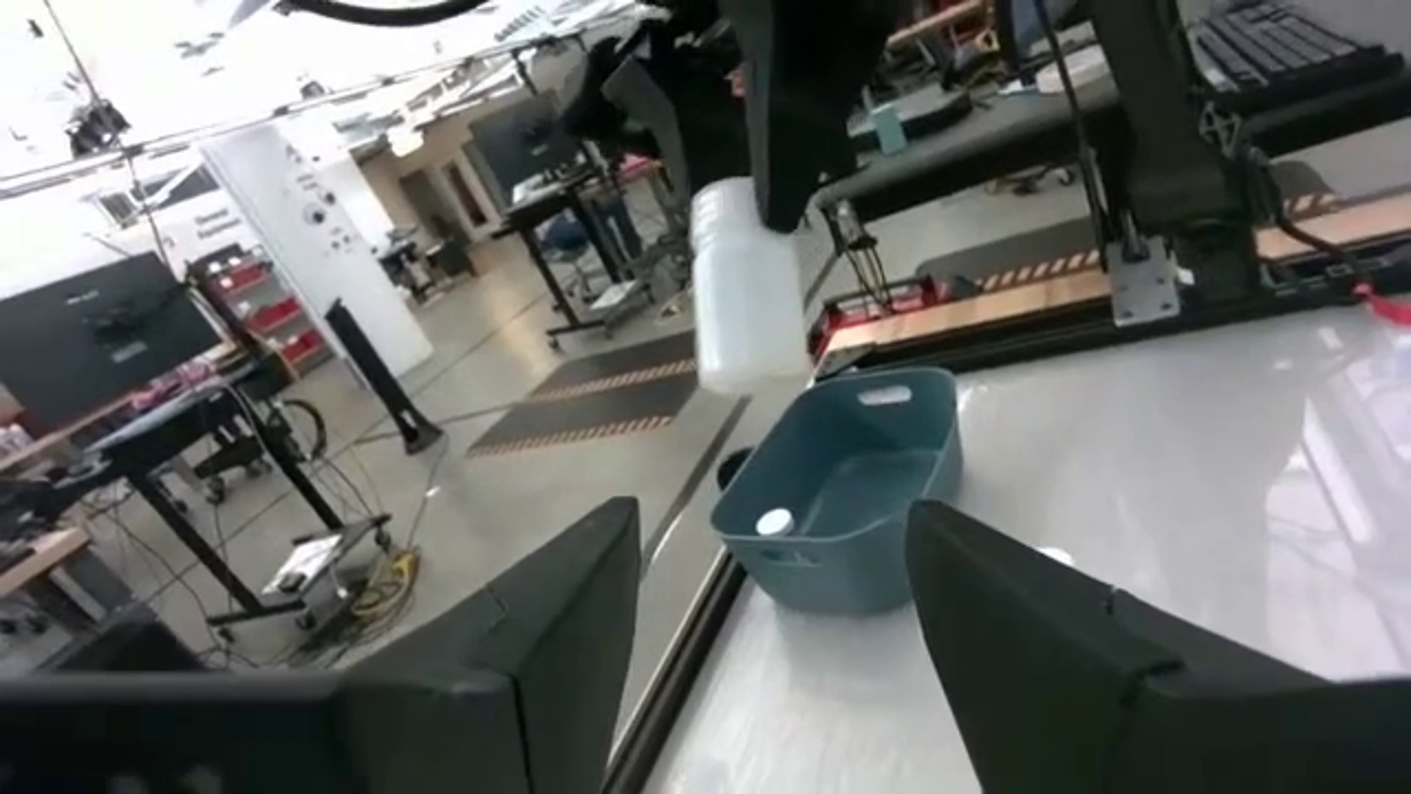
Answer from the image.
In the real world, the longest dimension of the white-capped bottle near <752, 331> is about 6.4 centimeters.
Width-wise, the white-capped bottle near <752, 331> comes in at 3.1 centimeters.
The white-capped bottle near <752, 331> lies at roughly 20.7 centimeters from the camera.
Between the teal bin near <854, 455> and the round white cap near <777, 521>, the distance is 15.2 centimeters.
